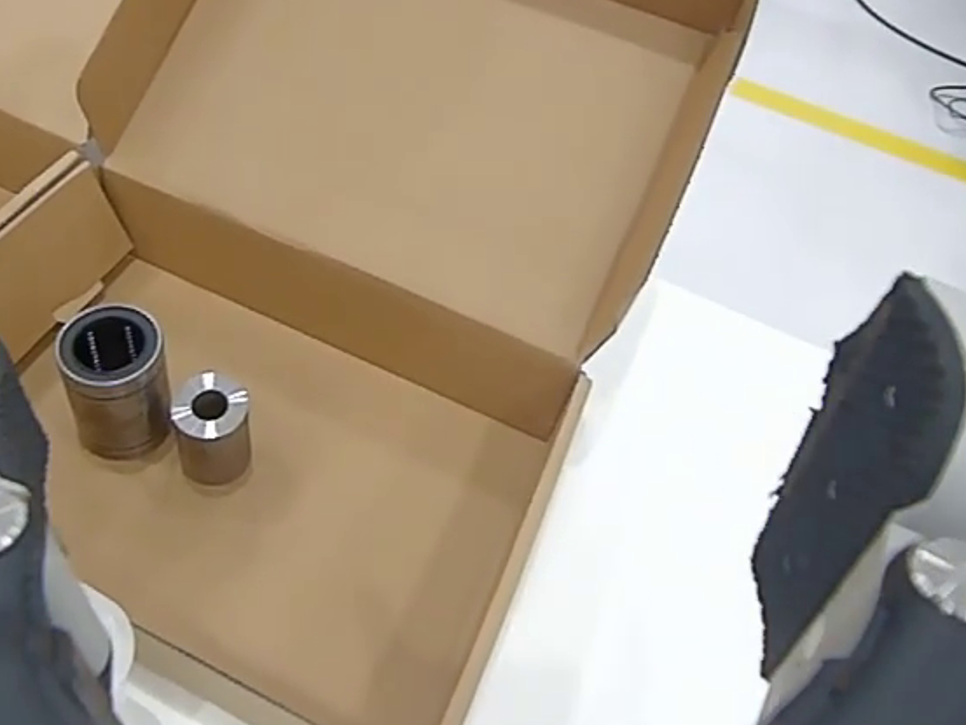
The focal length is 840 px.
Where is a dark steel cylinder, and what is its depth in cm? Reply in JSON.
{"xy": [112, 379], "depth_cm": 39.5}
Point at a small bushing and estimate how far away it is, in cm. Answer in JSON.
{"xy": [210, 430], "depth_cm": 40.8}
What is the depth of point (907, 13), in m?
2.434
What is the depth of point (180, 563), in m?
0.411
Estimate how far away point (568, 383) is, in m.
0.449
